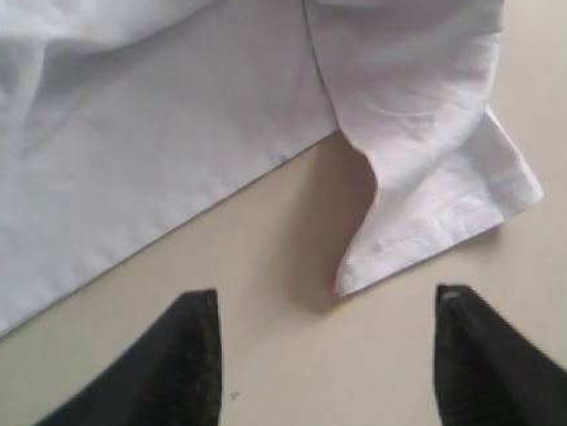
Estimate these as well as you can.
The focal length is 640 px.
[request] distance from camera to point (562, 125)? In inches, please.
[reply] Roughly 17.4 inches from the viewpoint.
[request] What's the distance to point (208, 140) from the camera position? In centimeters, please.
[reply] Maybe 30.2 centimeters.
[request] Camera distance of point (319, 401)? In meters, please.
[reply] I'd estimate 0.308 meters.
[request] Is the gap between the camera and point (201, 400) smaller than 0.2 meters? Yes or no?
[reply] yes
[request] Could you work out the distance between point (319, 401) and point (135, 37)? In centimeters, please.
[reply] Roughly 18.5 centimeters in a straight line.
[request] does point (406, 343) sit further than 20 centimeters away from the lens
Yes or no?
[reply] yes
